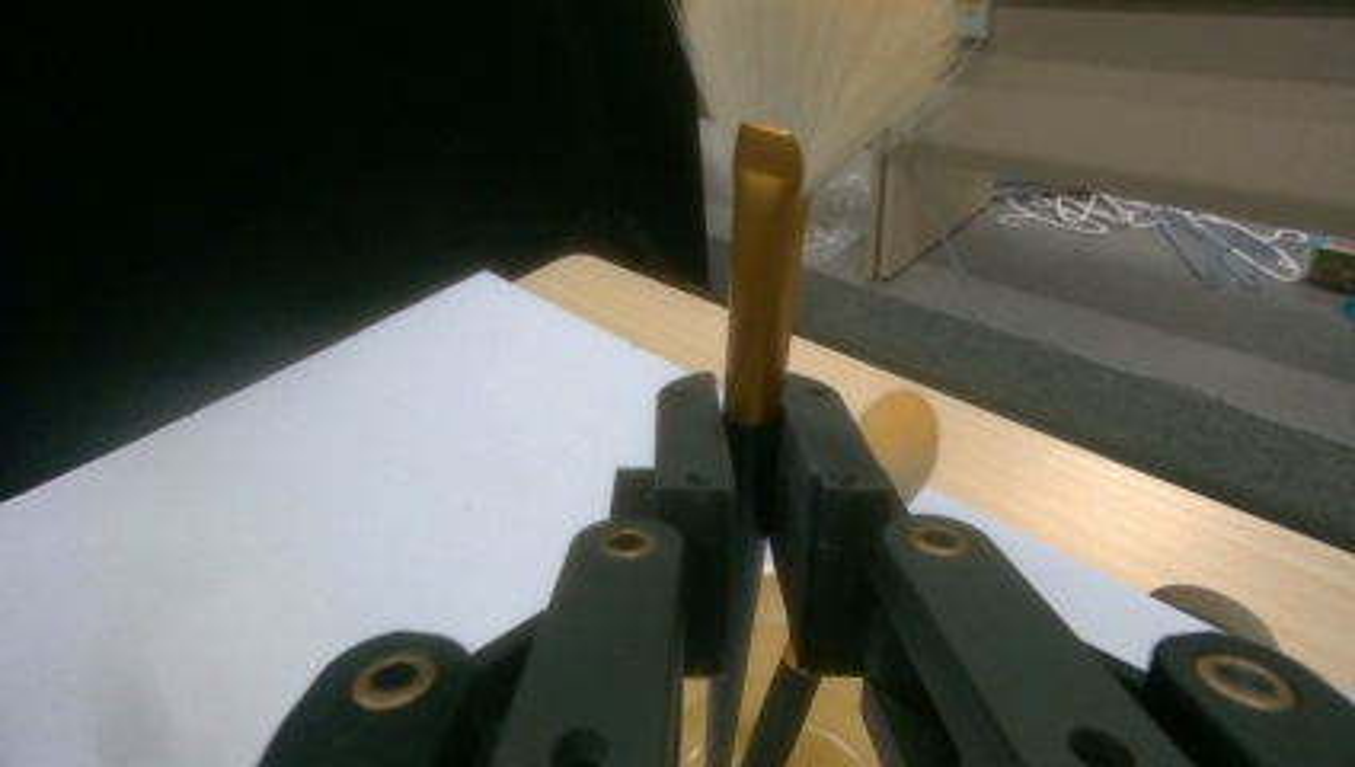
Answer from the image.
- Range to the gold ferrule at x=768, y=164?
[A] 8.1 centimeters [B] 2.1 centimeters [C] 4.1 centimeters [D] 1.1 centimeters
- [A] 8.1 centimeters
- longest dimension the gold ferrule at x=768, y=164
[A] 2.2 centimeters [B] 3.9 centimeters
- [B] 3.9 centimeters
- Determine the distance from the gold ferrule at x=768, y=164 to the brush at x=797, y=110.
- 0.8 centimeters
